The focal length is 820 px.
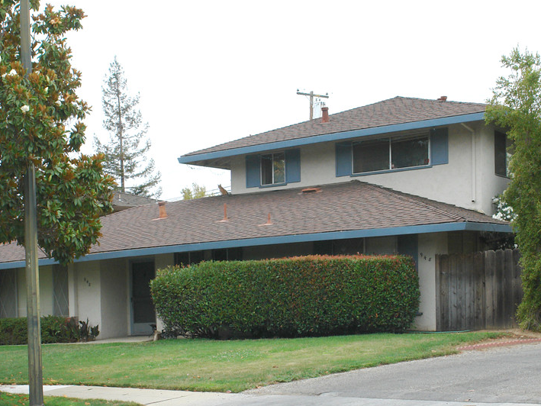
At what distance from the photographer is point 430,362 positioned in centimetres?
1447

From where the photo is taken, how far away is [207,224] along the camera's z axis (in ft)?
80.5

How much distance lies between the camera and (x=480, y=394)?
434 inches

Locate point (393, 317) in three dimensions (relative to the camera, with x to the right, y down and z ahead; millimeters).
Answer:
(2945, 2752, 19731)

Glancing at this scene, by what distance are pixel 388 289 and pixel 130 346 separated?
6.75m

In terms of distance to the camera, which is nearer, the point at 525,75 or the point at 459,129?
the point at 525,75

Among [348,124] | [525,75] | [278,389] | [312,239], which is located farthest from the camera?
[348,124]

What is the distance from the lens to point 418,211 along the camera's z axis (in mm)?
20227

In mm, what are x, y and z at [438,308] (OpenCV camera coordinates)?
(4100, 2581, 20099)

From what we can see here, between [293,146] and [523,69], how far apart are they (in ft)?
29.4

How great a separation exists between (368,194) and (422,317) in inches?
155

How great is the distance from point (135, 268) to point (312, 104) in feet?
41.0

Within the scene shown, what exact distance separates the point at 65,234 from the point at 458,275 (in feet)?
32.8

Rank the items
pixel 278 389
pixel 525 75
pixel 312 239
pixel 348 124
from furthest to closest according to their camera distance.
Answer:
pixel 348 124 → pixel 312 239 → pixel 525 75 → pixel 278 389

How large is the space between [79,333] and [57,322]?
79 centimetres

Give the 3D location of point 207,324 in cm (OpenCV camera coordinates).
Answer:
(-162, 311, 2109)

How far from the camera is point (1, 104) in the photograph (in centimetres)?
1308

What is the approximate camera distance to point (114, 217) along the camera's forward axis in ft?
98.8

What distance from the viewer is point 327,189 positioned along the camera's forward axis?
24.4 m

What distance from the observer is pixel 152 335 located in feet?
82.6

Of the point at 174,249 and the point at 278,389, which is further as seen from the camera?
the point at 174,249

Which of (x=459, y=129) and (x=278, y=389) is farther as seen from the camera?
(x=459, y=129)

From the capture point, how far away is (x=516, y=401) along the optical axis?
408 inches
